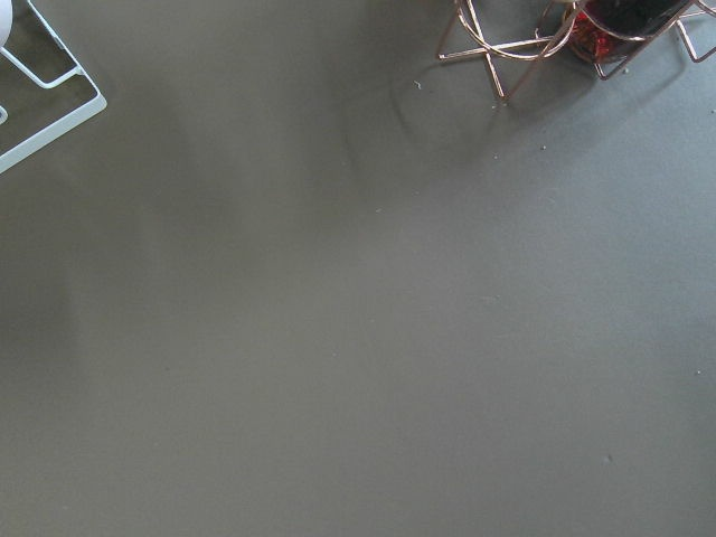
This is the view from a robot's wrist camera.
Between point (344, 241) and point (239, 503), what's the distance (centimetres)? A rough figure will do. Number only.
18
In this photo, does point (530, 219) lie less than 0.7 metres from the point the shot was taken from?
yes
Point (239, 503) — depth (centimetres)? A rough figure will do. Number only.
33
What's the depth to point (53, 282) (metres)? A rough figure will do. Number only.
0.34
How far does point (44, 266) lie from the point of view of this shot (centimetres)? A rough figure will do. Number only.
34
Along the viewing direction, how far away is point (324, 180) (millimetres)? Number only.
376
